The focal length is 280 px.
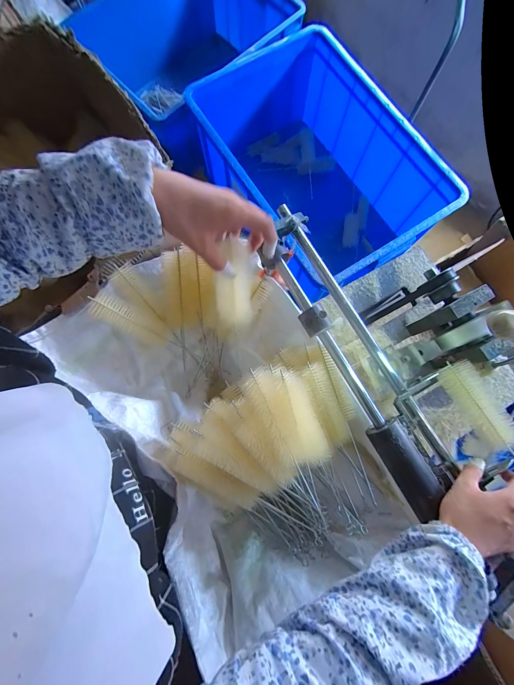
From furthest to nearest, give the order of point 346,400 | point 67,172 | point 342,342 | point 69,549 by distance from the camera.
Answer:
point 342,342
point 346,400
point 67,172
point 69,549

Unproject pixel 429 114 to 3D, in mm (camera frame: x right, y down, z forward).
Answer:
(723, -957, 1178)

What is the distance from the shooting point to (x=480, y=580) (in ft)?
0.867

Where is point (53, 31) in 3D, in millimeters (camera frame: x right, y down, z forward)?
(-371, -567, 511)

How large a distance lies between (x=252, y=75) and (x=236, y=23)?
1.673ft

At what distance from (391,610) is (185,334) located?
0.429 m

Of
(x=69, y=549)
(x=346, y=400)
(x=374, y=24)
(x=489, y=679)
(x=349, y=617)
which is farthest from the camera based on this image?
(x=374, y=24)

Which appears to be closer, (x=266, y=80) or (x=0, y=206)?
(x=0, y=206)

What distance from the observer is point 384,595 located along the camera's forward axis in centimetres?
27.1

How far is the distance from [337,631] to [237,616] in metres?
0.181

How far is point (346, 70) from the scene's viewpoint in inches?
29.54

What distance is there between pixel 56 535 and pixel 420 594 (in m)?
0.306

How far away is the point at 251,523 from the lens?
453 mm

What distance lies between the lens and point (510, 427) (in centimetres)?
45.3

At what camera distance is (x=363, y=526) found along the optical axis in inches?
16.14

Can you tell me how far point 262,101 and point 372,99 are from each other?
351 millimetres

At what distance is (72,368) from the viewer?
0.438 meters

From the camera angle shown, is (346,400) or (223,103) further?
(223,103)

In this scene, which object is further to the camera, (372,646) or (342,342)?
(342,342)

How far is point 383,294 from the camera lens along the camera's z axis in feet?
1.669

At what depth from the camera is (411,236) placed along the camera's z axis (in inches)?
24.35

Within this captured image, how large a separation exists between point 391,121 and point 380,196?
0.631 feet

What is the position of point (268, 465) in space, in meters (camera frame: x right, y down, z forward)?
(0.013, 0.135, 0.308)
